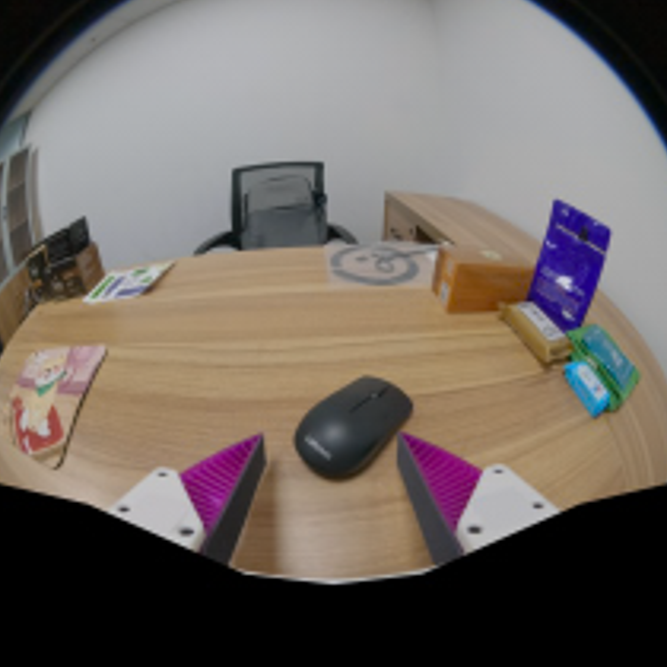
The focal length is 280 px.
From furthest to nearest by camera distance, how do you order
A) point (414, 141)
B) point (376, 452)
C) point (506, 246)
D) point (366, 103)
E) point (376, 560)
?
point (414, 141)
point (366, 103)
point (506, 246)
point (376, 452)
point (376, 560)

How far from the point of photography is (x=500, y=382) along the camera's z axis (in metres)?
0.26

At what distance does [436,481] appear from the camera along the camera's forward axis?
104 millimetres

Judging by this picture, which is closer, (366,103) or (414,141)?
(366,103)

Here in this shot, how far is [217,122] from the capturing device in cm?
112.6

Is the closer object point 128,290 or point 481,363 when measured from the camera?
point 481,363

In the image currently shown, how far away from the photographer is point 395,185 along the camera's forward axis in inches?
59.02

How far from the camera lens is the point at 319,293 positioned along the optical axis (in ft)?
1.31

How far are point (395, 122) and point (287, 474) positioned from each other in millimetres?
1750

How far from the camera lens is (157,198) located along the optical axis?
1.33 meters

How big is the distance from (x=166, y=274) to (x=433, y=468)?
0.55 m

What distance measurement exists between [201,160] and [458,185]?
1.49m

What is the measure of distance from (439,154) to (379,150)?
0.40 m

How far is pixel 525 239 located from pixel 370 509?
3.215ft

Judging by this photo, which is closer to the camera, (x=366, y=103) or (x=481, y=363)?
(x=481, y=363)

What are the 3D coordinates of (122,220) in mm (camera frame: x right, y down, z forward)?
(-1440, -766, 1347)

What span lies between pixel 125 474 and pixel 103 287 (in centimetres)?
48.3

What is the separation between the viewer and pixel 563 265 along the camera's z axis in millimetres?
310

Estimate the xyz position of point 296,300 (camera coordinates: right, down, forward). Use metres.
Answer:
(-0.051, -0.047, 0.386)

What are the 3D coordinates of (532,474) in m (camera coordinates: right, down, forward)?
(0.177, 0.126, 0.173)

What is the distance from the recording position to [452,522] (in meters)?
0.07

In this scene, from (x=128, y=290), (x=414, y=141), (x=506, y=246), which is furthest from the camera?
(x=414, y=141)

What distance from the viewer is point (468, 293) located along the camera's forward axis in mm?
351
